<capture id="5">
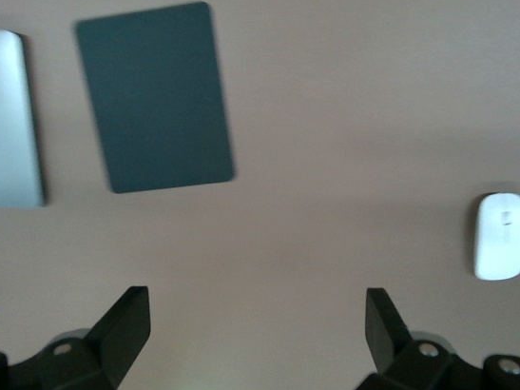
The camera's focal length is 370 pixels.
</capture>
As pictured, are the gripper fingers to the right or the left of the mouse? left
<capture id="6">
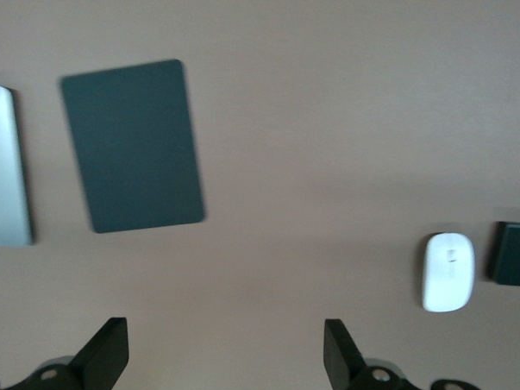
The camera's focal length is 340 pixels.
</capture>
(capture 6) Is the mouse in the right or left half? right
